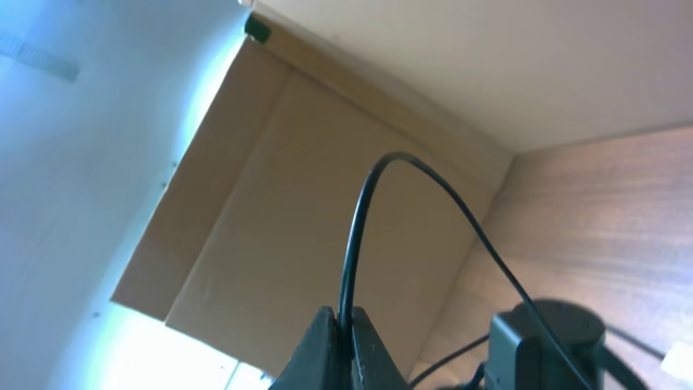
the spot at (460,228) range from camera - 909 mm.
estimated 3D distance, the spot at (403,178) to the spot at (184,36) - 1116 mm.
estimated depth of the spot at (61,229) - 1413 mm.
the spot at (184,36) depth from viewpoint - 1403 mm.
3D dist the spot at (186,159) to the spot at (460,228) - 703 mm.
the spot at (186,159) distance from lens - 839 mm.
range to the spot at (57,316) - 1450 mm.
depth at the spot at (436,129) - 902 mm.
